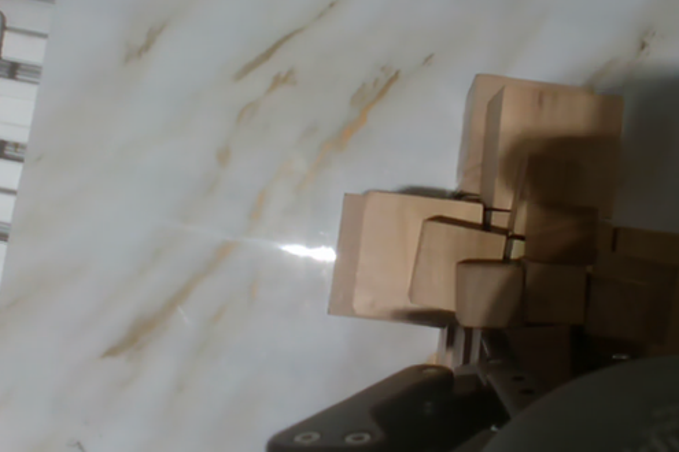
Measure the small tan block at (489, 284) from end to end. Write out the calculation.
True size ≈ 2.1 cm
Endpoints: (488, 326), (490, 260)
Apparent size = √((490 − 488)² + (326 − 260)²) = 66 px
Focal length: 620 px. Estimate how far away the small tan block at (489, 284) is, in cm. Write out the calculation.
Distance = focal length × true size / apparent size = 620 × 2.1 / 66 = 19.7 cm
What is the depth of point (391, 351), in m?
0.354
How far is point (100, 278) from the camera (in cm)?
34.9
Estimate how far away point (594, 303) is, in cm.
20.3
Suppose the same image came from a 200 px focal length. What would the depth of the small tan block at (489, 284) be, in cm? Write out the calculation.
Distance = focal length × true size / apparent size = 200 × 2.1 / 66 = 6.4 cm
